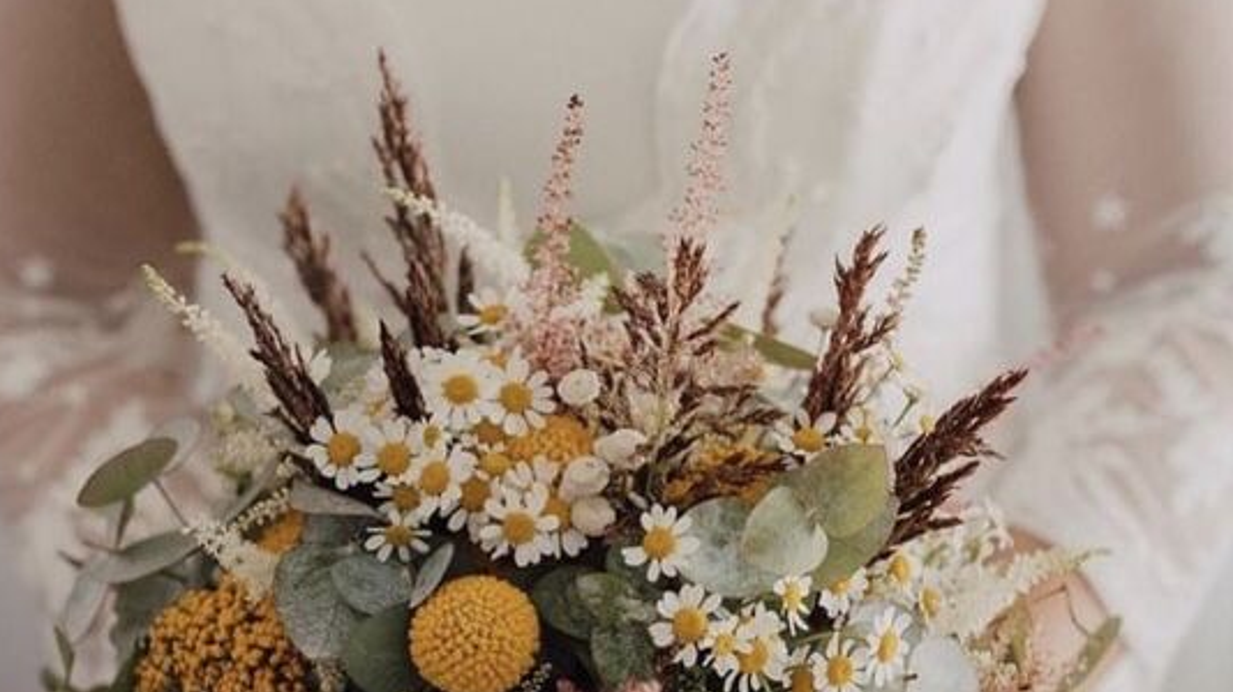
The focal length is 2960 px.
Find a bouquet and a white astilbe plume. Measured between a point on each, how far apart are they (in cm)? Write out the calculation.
Bouquet: pixel (541, 679), depth ≈ 86.6 cm
White astilbe plume: pixel (213, 337), depth ≈ 90.0 cm
Gap across the image ≈ 14.3 cm
Depth gap = 90.0 - 86.6 = 3.4 cm
Straight-line distance = √(gap across the image² + depth gap²) = √(14.3² + 3.4²) = 14.7 cm
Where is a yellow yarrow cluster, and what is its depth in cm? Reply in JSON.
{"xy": [225, 665], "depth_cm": 88.4}
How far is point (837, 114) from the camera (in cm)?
114.8
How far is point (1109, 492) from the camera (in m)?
1.144
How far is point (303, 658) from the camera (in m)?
0.881
